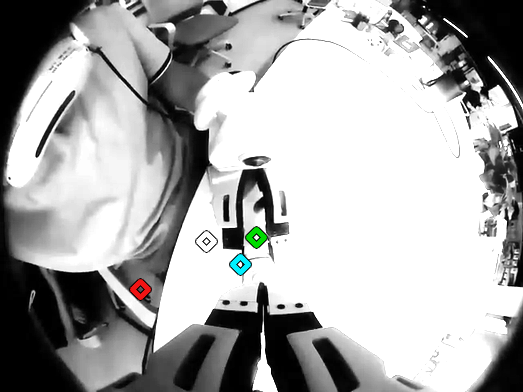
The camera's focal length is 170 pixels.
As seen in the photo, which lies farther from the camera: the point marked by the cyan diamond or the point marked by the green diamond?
the point marked by the green diamond

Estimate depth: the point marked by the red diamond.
~251mm

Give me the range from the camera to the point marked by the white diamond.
~220mm

